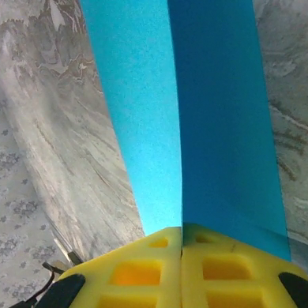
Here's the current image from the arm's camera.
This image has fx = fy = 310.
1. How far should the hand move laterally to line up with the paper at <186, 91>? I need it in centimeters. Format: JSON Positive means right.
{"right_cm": 0.1}
